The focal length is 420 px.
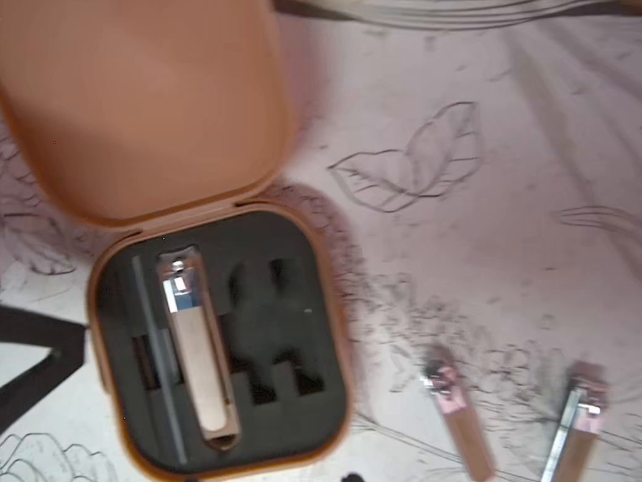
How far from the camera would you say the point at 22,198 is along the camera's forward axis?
191 millimetres

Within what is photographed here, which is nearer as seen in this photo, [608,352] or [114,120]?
[114,120]

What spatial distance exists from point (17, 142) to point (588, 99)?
0.23m

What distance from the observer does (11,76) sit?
14.6 cm

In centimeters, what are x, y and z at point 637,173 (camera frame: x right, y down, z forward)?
(12.9, -2.5, 19.2)

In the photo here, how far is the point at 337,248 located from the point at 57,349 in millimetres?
119

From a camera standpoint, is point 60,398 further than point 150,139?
Yes

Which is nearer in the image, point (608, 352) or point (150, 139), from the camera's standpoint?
point (150, 139)

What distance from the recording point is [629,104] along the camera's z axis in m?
0.19

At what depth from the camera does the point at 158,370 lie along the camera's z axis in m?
0.18

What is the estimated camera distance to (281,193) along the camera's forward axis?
192 millimetres

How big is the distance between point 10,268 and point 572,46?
27.3 cm

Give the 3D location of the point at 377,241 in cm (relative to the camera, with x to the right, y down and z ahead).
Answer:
(2.4, 0.0, 19.1)

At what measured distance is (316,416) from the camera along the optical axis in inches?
7.03

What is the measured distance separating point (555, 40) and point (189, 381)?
0.21 metres

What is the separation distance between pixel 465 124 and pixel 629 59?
68 millimetres

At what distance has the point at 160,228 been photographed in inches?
6.86

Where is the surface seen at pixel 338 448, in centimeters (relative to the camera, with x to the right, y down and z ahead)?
(0.7, 9.0, 19.2)

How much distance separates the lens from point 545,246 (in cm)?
19.1

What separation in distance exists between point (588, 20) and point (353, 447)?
0.649 feet

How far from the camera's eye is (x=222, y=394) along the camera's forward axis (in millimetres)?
177
